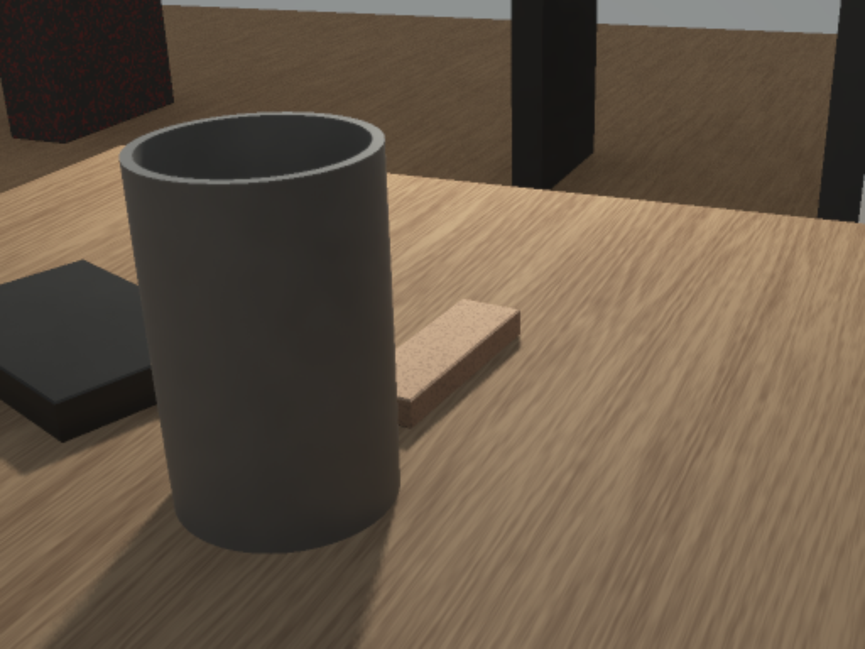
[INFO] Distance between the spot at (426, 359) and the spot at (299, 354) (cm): 12.3
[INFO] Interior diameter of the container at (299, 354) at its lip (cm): 7.0
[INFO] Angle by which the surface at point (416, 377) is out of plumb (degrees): 90
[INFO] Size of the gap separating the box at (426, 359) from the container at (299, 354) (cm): 1.4
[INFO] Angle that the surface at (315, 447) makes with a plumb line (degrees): 1
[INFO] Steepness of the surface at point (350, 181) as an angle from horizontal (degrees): 90
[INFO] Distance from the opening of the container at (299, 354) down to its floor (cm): 11.6
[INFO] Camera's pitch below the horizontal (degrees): 24
